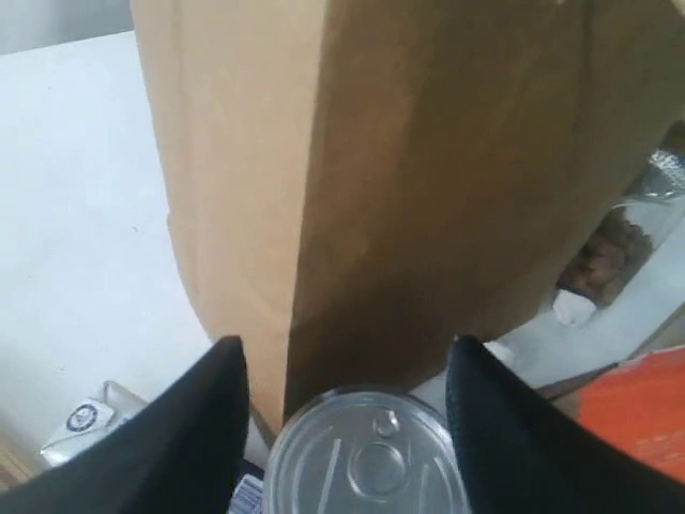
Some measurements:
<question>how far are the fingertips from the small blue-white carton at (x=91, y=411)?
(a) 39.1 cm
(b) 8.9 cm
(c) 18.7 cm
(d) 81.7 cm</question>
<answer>c</answer>
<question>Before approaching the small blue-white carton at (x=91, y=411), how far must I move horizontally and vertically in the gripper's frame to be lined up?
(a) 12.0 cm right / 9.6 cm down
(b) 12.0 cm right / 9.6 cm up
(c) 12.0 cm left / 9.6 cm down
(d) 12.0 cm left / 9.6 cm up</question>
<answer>c</answer>
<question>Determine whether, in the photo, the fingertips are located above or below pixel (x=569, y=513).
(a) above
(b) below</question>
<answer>a</answer>
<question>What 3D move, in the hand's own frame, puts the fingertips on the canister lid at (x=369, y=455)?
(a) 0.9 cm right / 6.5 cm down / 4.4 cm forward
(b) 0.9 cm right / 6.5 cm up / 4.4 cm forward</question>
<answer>a</answer>
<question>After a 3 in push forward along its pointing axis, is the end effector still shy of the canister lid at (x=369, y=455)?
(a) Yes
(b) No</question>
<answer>b</answer>
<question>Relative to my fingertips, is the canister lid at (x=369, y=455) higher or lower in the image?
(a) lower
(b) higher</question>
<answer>a</answer>
